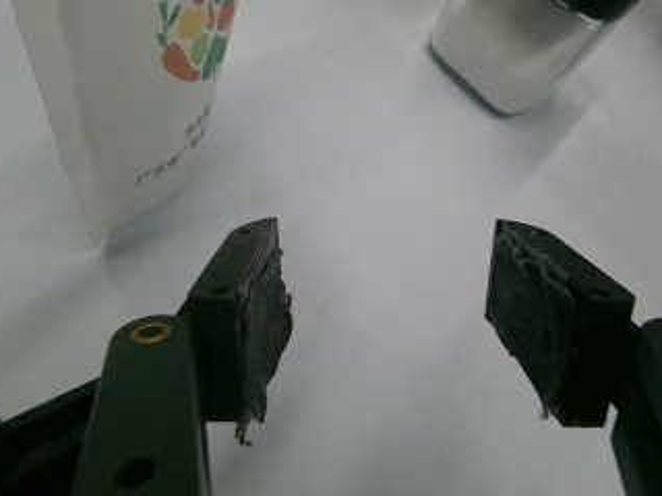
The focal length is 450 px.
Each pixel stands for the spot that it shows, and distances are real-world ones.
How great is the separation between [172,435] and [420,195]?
0.16m

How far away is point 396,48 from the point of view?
0.25 m

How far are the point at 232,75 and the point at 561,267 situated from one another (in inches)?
6.72

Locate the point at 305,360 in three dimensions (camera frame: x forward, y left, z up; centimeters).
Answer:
(14.7, 0.8, -3.7)

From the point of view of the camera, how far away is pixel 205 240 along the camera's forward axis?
158 millimetres

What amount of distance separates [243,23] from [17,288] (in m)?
0.16

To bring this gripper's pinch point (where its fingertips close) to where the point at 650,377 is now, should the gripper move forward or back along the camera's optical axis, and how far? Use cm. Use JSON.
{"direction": "back", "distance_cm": 5.0}

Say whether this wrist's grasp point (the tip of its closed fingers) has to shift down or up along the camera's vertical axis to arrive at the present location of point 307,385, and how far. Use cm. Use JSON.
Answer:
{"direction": "down", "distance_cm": 3.7}

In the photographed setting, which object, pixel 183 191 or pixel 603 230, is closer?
pixel 183 191

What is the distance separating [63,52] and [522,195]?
0.20 m

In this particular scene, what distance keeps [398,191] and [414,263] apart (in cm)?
3.6

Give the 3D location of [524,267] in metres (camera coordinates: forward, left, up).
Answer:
(0.088, -0.039, -0.004)

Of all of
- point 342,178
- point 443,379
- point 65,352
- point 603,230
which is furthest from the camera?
point 603,230

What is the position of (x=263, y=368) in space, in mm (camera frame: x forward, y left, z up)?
(87, 13, -23)

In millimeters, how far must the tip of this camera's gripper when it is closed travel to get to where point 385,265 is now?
63

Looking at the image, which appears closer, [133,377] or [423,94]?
[133,377]

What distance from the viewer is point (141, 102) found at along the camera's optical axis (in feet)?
0.38

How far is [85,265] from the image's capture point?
5.58 inches

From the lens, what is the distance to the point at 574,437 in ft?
0.53

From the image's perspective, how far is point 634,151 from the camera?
0.27 m

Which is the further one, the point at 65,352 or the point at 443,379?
the point at 443,379

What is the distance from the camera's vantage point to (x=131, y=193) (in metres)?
0.14

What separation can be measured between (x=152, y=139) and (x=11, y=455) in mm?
90

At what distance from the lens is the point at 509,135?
0.783 feet

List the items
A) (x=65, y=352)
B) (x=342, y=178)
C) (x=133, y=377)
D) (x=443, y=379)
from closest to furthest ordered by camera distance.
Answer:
(x=133, y=377)
(x=65, y=352)
(x=443, y=379)
(x=342, y=178)

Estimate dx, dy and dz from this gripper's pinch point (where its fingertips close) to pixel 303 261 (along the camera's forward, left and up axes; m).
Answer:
(0.052, 0.023, 0.002)

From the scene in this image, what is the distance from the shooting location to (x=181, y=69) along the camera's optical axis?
12.0cm
